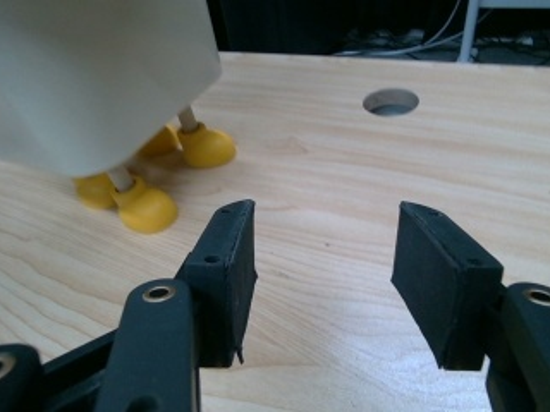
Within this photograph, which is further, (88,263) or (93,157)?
(88,263)

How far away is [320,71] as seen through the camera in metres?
0.409

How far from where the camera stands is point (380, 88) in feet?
1.168

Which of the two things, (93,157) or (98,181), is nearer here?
(93,157)

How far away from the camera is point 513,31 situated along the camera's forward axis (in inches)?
66.29

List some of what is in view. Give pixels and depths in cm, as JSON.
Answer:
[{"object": "bin", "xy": [76, 71], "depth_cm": 18.1}]

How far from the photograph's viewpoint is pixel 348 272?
21.7 cm

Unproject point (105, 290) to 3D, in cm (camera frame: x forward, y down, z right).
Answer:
(24.4, 5.5, -10.8)

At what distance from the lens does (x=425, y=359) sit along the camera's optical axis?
0.173 metres

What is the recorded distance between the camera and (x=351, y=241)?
0.232 metres

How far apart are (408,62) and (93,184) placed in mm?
322

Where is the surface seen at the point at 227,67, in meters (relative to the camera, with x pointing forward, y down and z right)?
(0.462, -0.170, -0.058)

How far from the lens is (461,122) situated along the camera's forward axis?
293 millimetres

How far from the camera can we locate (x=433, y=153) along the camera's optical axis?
0.274 meters

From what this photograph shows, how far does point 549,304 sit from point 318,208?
0.198m

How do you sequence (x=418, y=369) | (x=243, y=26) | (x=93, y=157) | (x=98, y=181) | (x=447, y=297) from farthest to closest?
(x=243, y=26) → (x=98, y=181) → (x=93, y=157) → (x=418, y=369) → (x=447, y=297)

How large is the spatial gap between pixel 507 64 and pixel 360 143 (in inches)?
64.66

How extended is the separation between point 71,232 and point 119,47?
162 millimetres
